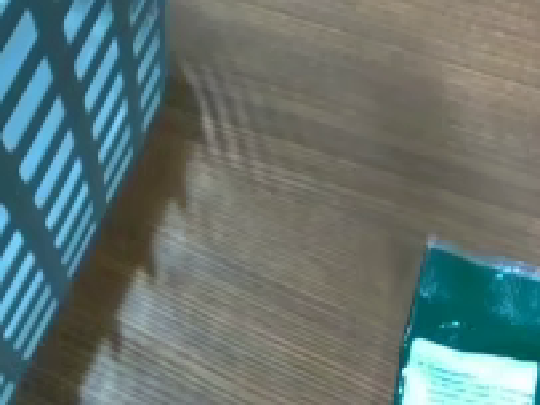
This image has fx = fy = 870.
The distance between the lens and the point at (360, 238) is 41cm.
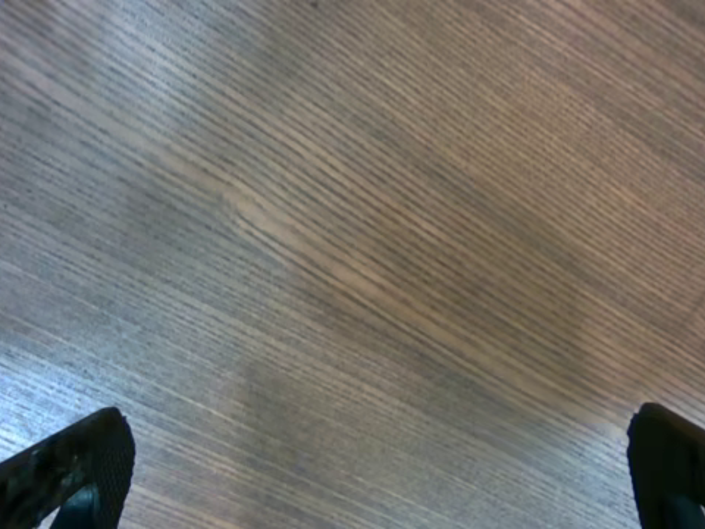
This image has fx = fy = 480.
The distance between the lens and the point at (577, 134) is 16cm.
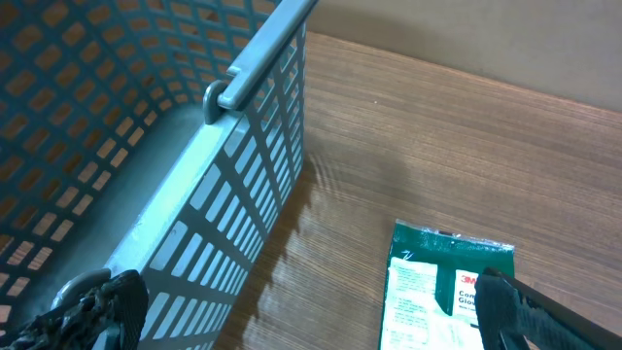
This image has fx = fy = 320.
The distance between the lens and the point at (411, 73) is 51cm.
